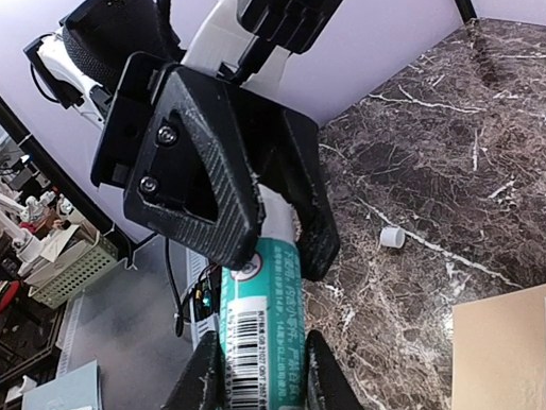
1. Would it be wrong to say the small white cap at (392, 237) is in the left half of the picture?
yes
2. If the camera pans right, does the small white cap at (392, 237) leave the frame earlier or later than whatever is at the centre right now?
later
